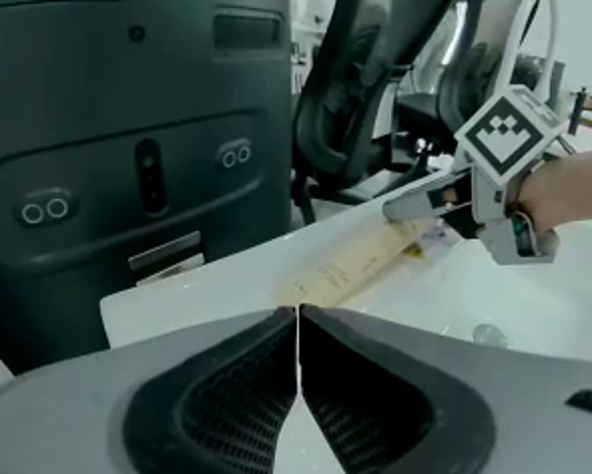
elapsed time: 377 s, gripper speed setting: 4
Q1. Report the depth value at the spot at pixel (348, 262). Report lengths in cm. Answer in JSON.
A1. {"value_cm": 32.4}

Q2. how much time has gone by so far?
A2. 377 seconds

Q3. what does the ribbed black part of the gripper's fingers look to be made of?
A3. rubber

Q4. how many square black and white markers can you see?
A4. just one

Q5. distance camera the spot at (516, 19)
Report lengths in cm. Answer in JSON.
A5. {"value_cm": 26.1}

Q6. closest to cam between the spot at (139, 143) and the spot at (23, 105)? Answer in JSON.
A6. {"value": "spot at (23, 105)"}

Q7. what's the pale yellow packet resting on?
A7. a white tabletop

Q8. Depth comparison between the spot at (141, 294) and the spot at (482, 290): which is farther? Answer in JSON.
A8. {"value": "spot at (482, 290)"}

